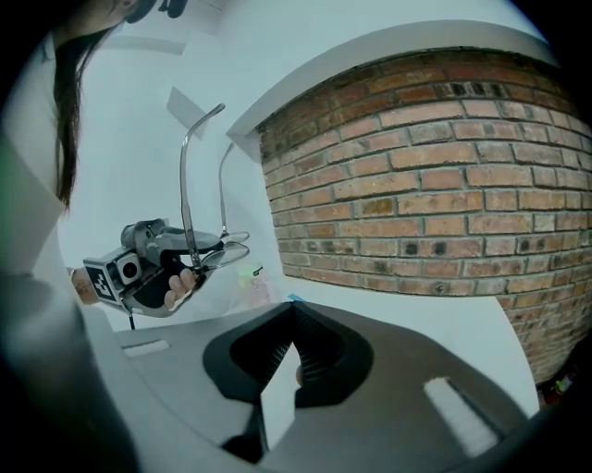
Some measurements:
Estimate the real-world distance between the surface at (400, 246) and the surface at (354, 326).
371 mm.
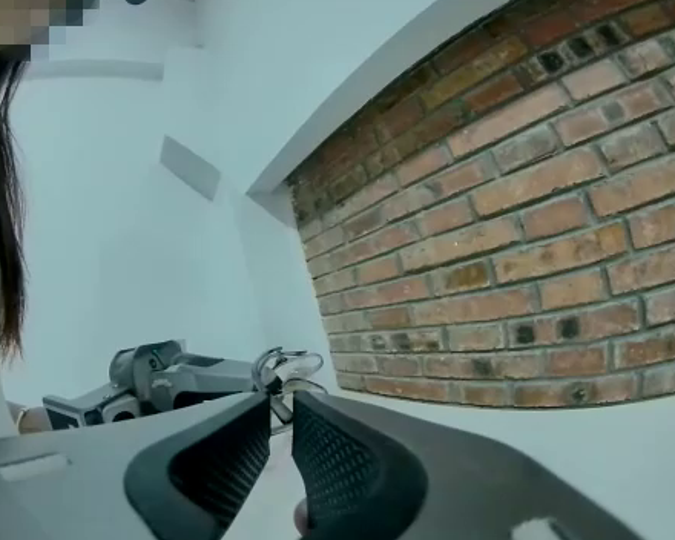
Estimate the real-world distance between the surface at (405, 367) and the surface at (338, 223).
402 mm.
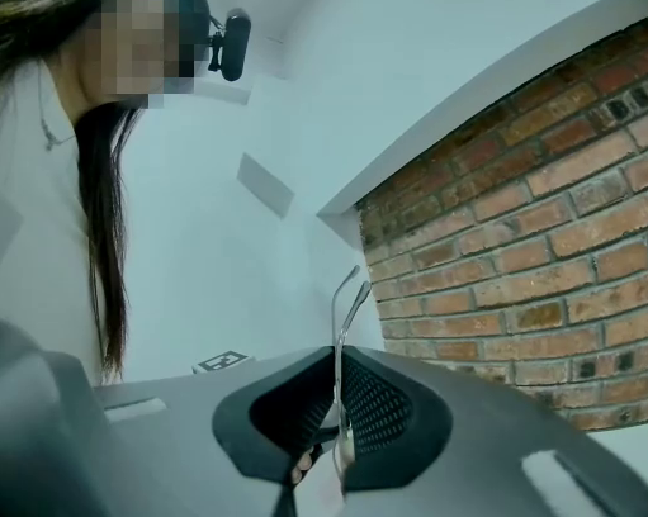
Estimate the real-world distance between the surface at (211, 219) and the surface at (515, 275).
790 mm.
